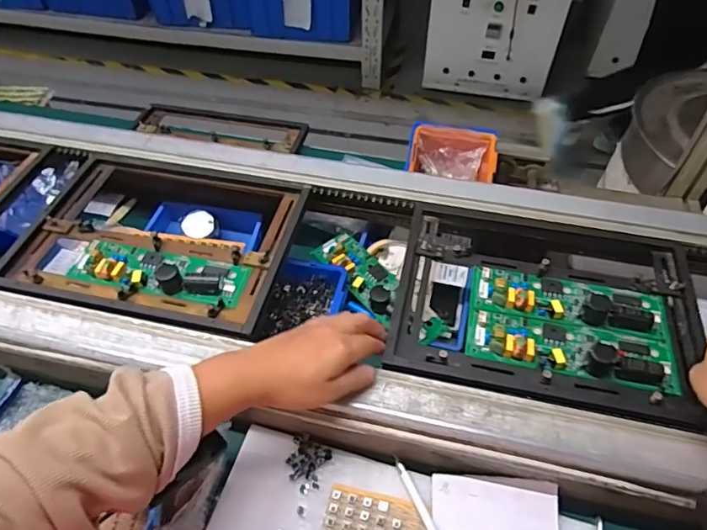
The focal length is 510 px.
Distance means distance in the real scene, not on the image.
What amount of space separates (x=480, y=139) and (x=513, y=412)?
42.6 cm

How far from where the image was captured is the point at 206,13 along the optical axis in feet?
7.49

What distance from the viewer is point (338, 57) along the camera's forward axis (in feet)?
7.30

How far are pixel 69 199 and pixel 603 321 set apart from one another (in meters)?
0.63

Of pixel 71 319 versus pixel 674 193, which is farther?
pixel 674 193

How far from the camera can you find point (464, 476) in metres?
0.45

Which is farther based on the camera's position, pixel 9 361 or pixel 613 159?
pixel 613 159

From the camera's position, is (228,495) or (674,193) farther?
(674,193)

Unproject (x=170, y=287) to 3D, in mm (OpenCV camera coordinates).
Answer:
(-192, 23, 534)

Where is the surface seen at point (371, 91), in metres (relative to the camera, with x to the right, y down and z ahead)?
(0.083, -0.790, 2.300)

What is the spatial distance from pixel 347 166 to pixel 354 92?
176.6 cm

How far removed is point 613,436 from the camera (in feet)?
1.37

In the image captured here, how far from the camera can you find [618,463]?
40.9 centimetres

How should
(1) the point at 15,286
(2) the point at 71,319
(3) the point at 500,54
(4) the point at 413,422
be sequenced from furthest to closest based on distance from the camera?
(3) the point at 500,54, (1) the point at 15,286, (2) the point at 71,319, (4) the point at 413,422

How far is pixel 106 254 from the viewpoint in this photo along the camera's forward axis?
0.57 m

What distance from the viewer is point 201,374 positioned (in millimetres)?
380

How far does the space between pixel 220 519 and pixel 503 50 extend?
2099 mm

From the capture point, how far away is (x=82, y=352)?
19.31 inches

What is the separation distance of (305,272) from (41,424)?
351mm

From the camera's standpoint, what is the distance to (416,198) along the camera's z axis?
2.025 ft

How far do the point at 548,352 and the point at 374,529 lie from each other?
0.735ft

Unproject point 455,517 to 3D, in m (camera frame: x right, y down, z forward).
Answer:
(0.088, 0.217, 0.433)

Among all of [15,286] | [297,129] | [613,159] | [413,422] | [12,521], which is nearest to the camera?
[12,521]
